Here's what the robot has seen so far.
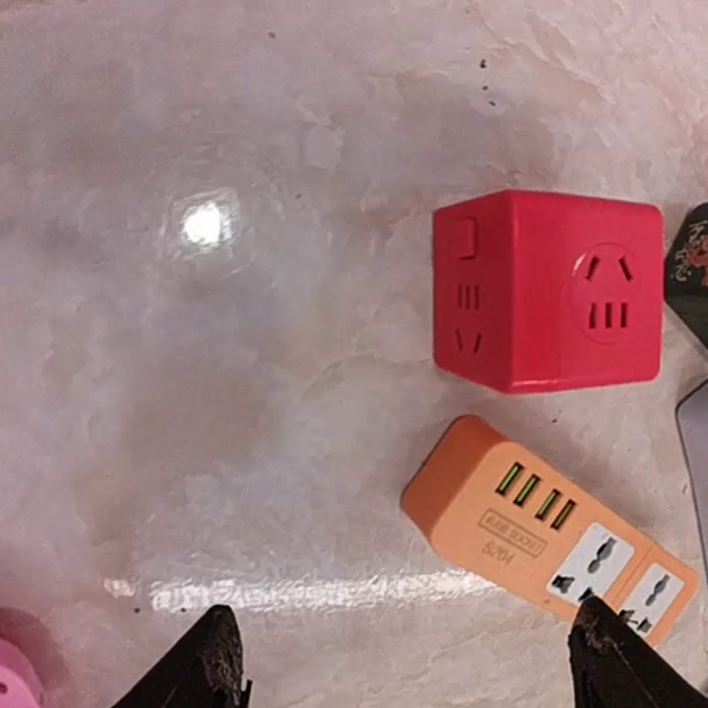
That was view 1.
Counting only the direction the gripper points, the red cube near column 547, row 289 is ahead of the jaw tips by 84 mm.
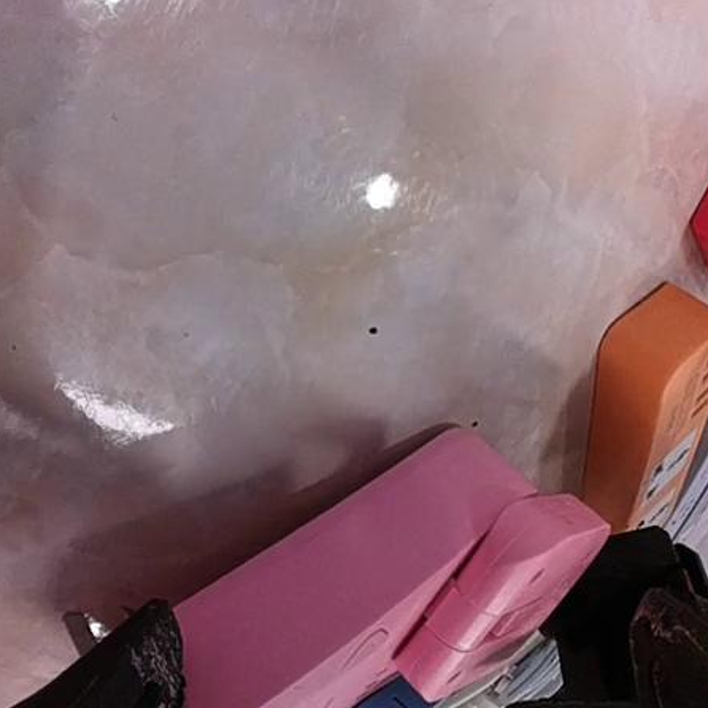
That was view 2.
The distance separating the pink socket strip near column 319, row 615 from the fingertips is 29 mm.
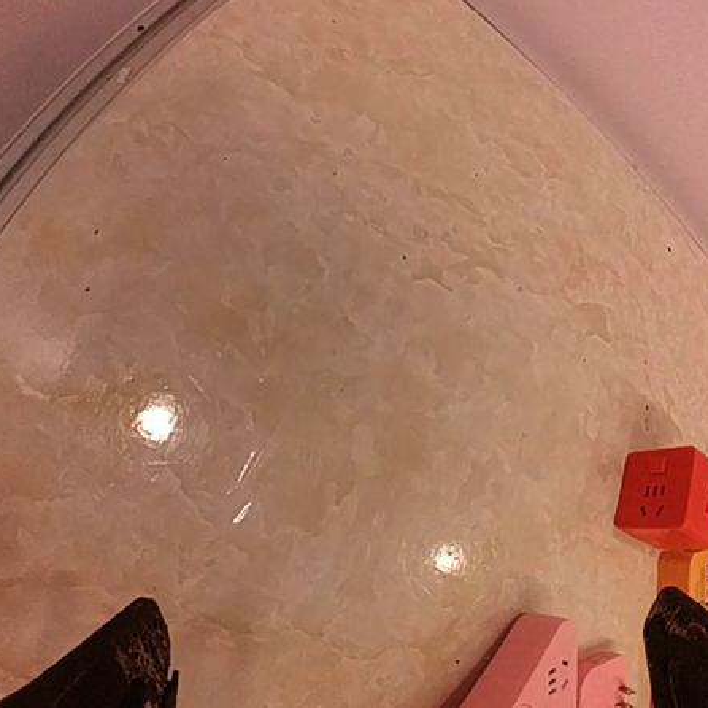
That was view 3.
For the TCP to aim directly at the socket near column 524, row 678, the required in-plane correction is 65 mm to the right and 178 mm down.
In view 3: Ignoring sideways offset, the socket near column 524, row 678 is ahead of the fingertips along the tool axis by 92 mm.
